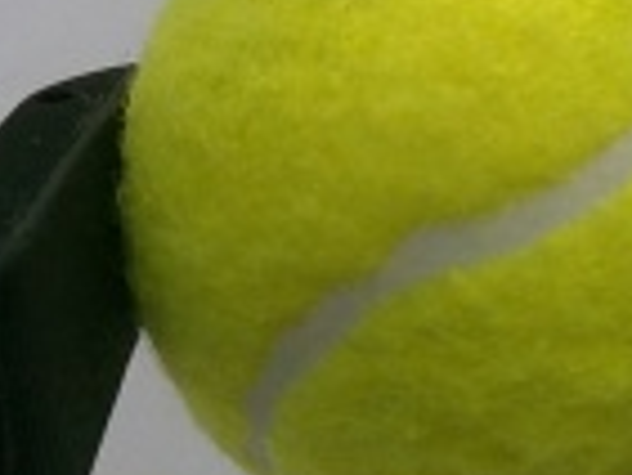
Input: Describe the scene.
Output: A fuzzy yellow-green tennis ball with a pale curved seam fills most of the view and runs past the edges of the frame. A dark piece, probably a gripper finger, is at the left beside the ball. The background is plain light grey.
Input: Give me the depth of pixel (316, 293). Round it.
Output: Maybe 0.08 m.
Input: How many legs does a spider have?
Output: A spider has eight legs.
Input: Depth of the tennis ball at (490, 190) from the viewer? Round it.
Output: 0.07 m.
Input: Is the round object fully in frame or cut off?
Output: It is cut off by the edges of the frame.
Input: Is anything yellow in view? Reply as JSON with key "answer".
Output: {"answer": "yes"}
